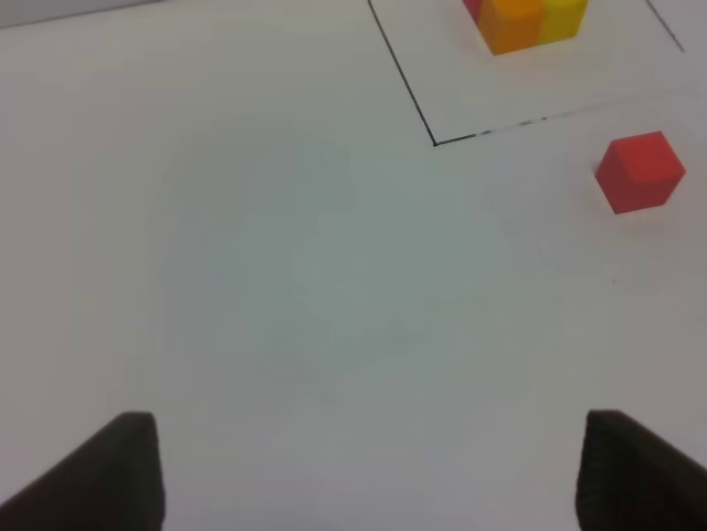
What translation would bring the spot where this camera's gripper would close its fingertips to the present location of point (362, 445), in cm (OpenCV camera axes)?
(-0.1, 7.6, 28.4)

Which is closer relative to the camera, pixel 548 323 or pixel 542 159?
pixel 548 323

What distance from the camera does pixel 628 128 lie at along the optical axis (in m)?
0.536

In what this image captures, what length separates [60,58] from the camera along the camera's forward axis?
58.1cm

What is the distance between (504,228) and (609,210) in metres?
0.080

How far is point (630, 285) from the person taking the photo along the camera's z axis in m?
0.464

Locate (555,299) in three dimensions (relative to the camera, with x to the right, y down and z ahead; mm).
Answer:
(133, 20, 459)

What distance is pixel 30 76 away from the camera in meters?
0.571

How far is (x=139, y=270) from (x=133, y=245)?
2.3 cm

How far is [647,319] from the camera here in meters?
0.450

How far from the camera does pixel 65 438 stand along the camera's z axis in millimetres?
411

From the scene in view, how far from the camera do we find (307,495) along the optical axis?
0.393 m

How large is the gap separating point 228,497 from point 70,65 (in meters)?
0.395

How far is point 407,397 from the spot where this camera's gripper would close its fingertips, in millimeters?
305

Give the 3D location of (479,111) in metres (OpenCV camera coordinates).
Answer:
(0.098, -0.129, 0.548)

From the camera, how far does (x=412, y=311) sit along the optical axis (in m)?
0.455

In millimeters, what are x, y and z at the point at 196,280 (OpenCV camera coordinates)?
(-114, 7, 468)

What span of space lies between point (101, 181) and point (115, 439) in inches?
17.61

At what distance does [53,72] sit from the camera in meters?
0.573

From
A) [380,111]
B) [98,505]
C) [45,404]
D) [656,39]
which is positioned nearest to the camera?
[98,505]

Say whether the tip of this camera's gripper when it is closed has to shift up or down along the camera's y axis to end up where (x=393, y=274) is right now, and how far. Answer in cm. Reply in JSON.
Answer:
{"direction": "up", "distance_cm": 2.7}

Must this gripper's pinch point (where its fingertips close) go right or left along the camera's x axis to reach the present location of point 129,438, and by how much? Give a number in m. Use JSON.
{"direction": "left", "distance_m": 0.040}

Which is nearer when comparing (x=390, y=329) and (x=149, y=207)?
(x=390, y=329)

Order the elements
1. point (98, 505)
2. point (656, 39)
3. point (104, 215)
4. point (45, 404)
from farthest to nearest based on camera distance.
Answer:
point (656, 39) > point (104, 215) > point (45, 404) > point (98, 505)

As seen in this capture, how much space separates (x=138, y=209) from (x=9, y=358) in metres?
0.135

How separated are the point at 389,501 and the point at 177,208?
26.0 centimetres
